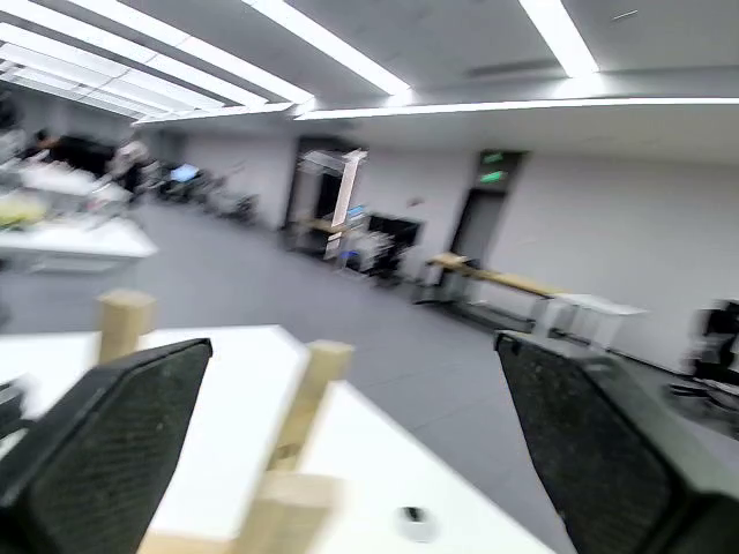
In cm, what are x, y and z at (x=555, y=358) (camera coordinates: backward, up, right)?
(-7.2, -1.1, 3.9)

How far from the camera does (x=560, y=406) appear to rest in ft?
0.23

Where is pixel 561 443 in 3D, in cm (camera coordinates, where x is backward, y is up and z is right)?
(-7.0, -2.8, 3.9)

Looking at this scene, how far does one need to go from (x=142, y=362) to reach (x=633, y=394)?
9.1 centimetres

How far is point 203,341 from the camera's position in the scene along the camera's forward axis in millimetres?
97

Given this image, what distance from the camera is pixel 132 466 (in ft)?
0.22

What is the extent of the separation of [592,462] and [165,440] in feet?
0.28

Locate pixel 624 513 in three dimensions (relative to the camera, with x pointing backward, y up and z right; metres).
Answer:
(-0.056, -0.033, 0.042)

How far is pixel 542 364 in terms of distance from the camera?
7.6cm

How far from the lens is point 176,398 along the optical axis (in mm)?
81

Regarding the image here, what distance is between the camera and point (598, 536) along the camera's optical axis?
0.06 metres

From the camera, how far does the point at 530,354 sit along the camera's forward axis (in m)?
0.08

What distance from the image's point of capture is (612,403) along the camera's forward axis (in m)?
0.06

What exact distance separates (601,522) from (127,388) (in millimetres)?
87

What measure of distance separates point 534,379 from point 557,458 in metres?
0.02

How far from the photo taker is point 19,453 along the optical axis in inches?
1.91

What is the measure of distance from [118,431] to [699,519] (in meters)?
0.09
